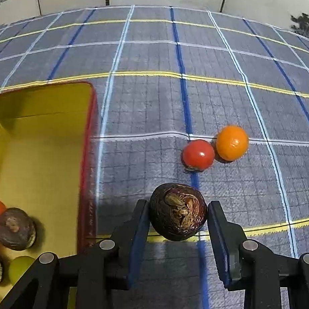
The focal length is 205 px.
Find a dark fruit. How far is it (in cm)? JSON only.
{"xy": [178, 211], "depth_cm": 10.8}
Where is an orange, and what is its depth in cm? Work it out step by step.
Pixel: (231, 142)
Edges: (231, 124), (231, 161)
Span in the image = 161 - 124 = 37 px
True span ≈ 3.8 cm
Depth = focal length × true span / span in the image = 205 × 3.8 / 37 = 21.1 cm
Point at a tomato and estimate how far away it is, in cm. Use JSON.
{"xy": [198, 155], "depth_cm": 19.1}
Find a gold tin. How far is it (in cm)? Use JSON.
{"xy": [20, 112], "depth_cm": 20.5}
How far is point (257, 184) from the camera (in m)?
0.210
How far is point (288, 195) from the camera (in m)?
0.207
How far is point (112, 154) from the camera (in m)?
0.207
